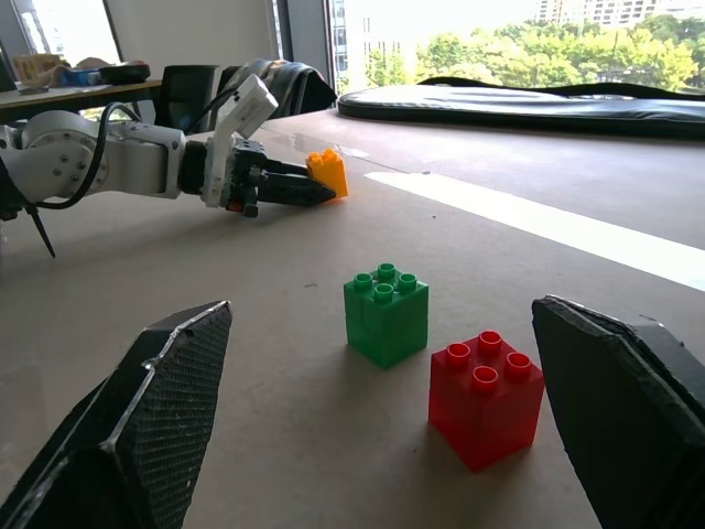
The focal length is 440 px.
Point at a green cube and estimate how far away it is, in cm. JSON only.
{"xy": [386, 300], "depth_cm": 20.9}
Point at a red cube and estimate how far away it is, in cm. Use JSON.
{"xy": [486, 397], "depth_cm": 15.1}
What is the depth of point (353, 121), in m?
0.784
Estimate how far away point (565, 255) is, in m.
0.300
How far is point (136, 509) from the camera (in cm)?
6.1
